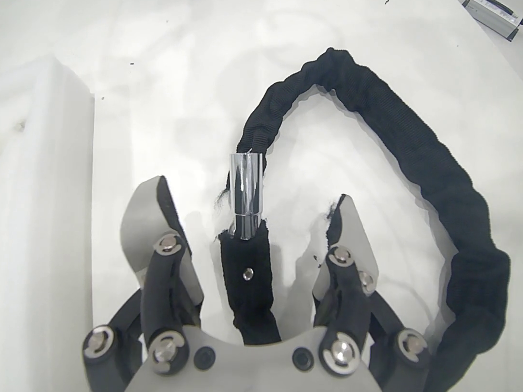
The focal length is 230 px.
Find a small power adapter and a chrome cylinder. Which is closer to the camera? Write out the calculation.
Small power adapter: at (491, 12), depth ~ 92.7 cm
Chrome cylinder: at (248, 196), depth ~ 13.1 cm
Depths: 13.1 < 92.7
Closer: chrome cylinder
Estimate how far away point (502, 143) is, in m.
0.167
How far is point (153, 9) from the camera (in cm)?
23.9
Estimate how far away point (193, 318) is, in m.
0.073
